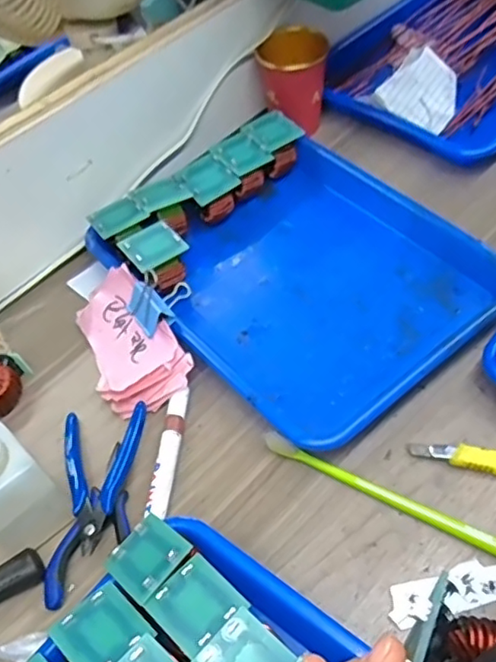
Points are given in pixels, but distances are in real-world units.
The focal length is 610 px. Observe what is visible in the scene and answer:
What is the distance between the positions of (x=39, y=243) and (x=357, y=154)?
35.4 cm

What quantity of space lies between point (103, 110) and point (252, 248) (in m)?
0.18

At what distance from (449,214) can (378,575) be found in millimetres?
431

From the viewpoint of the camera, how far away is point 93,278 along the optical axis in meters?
0.58

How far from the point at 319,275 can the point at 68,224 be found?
23.8cm

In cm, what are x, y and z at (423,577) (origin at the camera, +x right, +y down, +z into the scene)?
(11.7, 16.4, 38.0)

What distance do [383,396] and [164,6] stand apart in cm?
60.7

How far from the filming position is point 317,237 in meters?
0.61

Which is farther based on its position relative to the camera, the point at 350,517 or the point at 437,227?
the point at 437,227

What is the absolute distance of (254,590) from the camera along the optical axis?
357 millimetres

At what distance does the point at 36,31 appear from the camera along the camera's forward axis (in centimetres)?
66.2

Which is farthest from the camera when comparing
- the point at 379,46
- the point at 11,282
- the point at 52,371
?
the point at 379,46

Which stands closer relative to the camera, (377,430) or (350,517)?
(350,517)

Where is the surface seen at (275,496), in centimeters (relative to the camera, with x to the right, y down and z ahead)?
(2.0, 12.2, 42.7)

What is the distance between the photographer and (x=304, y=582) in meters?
0.38

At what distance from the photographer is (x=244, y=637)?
0.32 meters

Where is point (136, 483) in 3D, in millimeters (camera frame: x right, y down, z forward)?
(-82, 115, 440)

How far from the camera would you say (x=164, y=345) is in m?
0.49

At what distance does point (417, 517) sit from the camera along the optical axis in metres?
0.40

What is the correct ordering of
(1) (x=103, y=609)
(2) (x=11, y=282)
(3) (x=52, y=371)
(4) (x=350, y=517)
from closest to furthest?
(1) (x=103, y=609) → (4) (x=350, y=517) → (3) (x=52, y=371) → (2) (x=11, y=282)

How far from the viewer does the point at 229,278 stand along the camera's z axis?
1.900 ft

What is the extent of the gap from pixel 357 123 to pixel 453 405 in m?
0.37

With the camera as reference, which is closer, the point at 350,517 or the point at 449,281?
the point at 350,517
